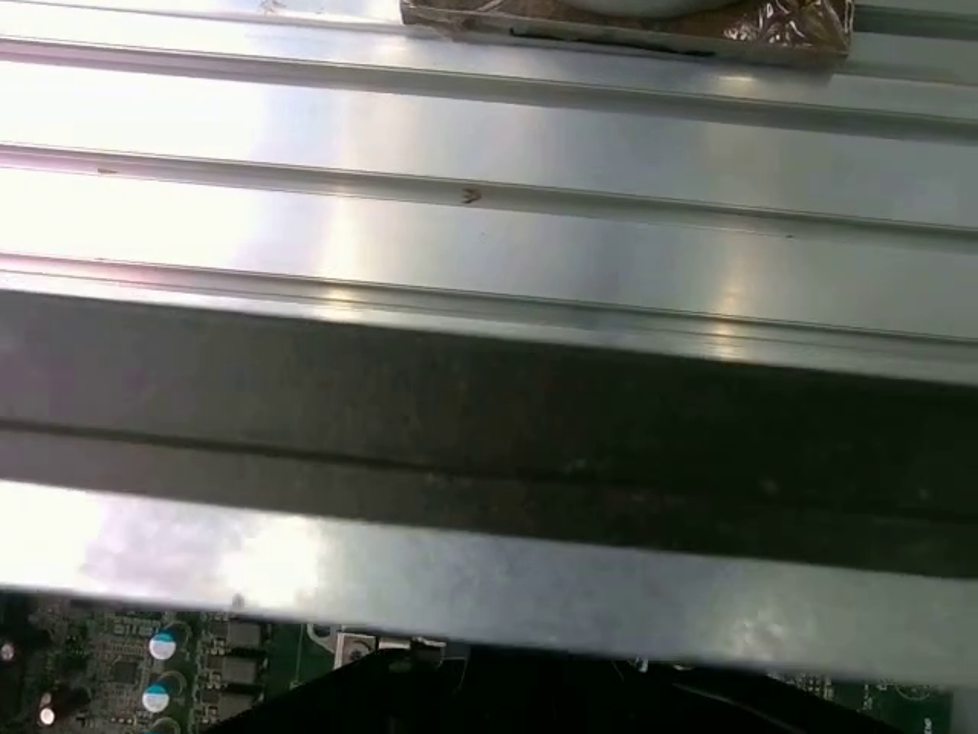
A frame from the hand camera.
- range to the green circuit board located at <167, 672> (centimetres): 18.2
